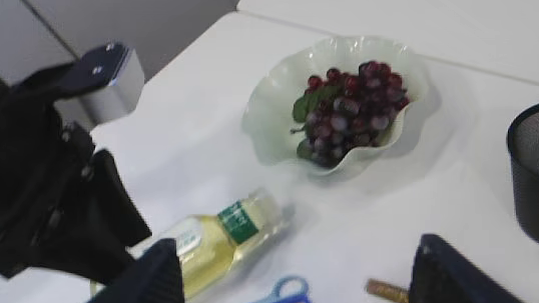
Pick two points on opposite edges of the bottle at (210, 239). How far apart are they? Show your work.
Actual size ≈ 7.0 cm
Edges: (196, 215), (228, 271)
Size in pixels = √((228 − 196)² + (271 − 215)²) = 64 px
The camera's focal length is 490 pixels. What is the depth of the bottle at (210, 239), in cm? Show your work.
Distance from the camera = focal length × actual size / size in pixels = 490 × 7.0 / 64 = 53.6 cm
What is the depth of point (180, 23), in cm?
142.2
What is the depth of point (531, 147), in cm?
41.9
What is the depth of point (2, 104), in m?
0.30
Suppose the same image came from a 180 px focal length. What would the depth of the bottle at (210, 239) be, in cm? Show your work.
Distance from the camera = focal length × actual size / size in pixels = 180 × 7.0 / 64 = 19.7 cm
